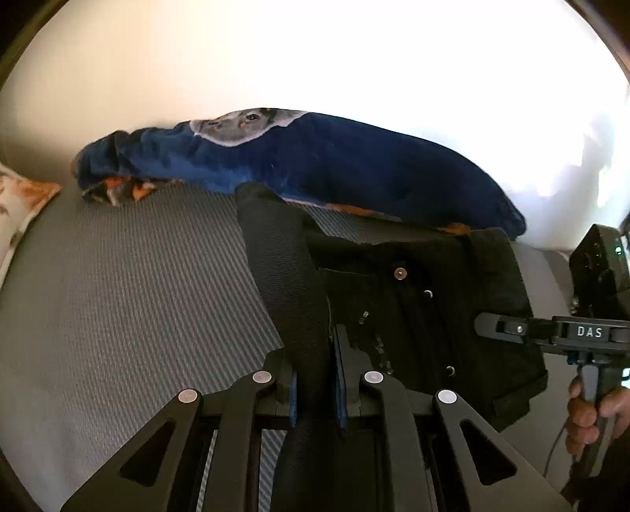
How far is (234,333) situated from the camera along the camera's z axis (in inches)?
7.80

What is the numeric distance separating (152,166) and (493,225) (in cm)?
53.7

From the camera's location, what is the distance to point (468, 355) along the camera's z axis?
5.81 inches

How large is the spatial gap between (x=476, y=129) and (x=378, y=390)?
414 millimetres

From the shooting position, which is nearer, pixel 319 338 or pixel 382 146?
pixel 319 338

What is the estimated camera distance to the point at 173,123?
0.26 meters

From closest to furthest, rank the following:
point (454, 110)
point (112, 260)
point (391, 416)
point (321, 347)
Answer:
1. point (391, 416)
2. point (321, 347)
3. point (112, 260)
4. point (454, 110)

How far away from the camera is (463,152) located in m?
0.32

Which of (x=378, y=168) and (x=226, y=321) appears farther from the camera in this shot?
(x=378, y=168)

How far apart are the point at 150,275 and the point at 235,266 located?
0.09 metres

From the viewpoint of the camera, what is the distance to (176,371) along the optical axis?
0.16 meters

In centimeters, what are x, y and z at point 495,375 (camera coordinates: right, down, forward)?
(13.7, 8.3, 13.2)

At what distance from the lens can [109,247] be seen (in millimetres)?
206

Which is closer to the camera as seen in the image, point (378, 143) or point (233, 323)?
point (233, 323)

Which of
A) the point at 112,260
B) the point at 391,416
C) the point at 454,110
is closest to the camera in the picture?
the point at 391,416

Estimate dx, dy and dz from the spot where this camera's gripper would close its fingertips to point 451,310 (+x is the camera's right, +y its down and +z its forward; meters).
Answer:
(0.107, 0.000, 0.037)

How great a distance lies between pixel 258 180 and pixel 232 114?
10.1 centimetres

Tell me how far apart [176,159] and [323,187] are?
0.17m

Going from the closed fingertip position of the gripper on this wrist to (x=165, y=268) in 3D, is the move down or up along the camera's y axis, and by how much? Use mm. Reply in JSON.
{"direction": "up", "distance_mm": 32}

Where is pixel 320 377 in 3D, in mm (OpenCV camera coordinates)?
(2, 46, 92)

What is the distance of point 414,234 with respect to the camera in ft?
1.09

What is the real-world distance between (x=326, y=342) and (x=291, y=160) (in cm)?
20.7

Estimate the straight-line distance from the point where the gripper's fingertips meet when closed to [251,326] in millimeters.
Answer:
96

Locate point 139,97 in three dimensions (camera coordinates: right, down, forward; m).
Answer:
(-0.256, -0.246, 0.217)

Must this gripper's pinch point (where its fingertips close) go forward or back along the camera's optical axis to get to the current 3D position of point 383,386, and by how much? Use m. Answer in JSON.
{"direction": "back", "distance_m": 0.056}

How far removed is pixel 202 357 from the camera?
0.18 m

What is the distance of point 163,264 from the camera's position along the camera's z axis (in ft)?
0.71
